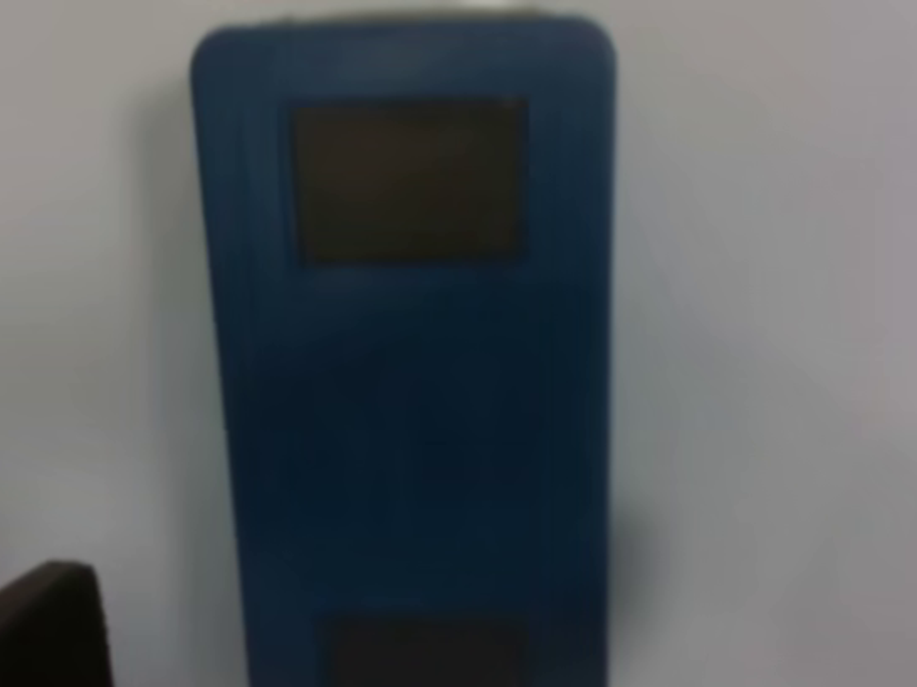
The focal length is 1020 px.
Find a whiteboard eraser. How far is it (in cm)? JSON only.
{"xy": [407, 405], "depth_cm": 13.0}
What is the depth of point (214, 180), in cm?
12.5
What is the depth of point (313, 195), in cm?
12.4
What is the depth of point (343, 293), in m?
0.13
